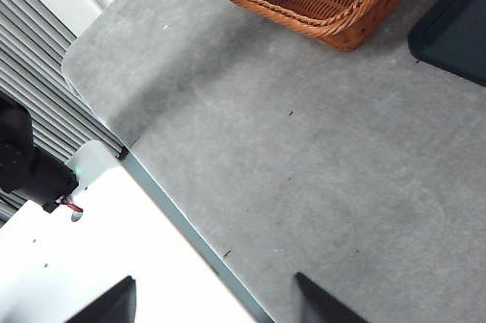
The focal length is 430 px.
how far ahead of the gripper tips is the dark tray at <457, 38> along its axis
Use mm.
About 298 millimetres.
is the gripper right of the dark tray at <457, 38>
nope
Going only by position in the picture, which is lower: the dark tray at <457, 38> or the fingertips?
The fingertips.
